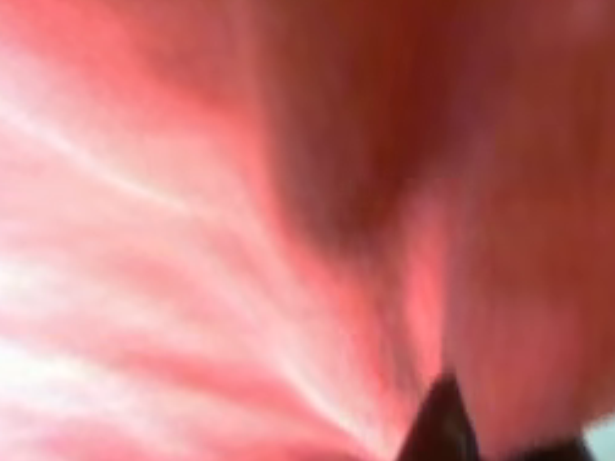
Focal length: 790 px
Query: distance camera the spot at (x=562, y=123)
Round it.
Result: ~0.09 m
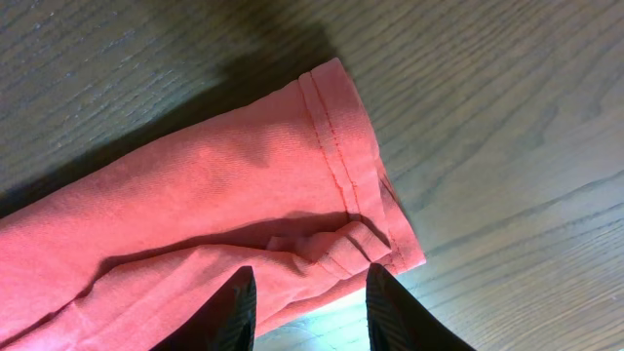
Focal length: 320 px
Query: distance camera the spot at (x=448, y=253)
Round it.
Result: ~0.20 m
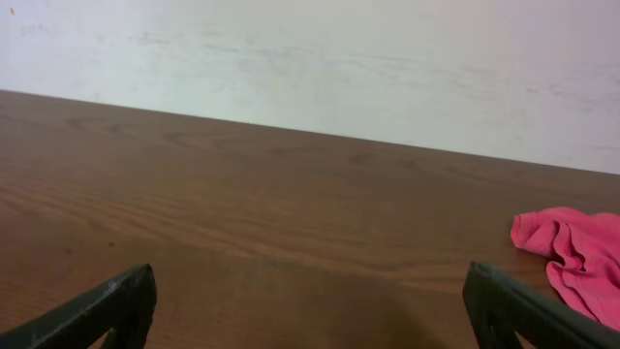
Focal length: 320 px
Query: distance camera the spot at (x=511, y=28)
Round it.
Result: ~0.48 m
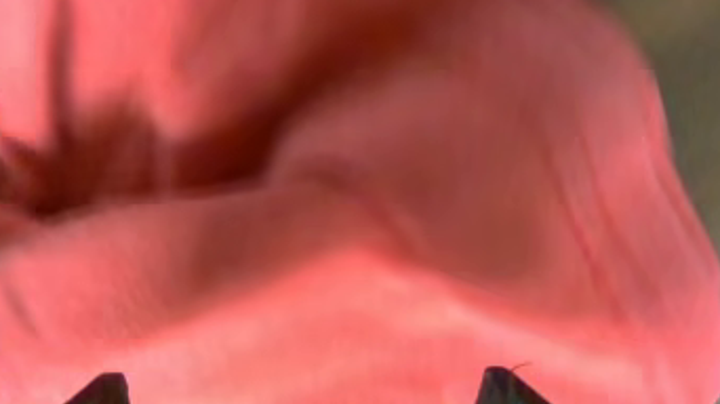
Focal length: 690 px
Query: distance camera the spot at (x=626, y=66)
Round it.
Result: ~0.15 m
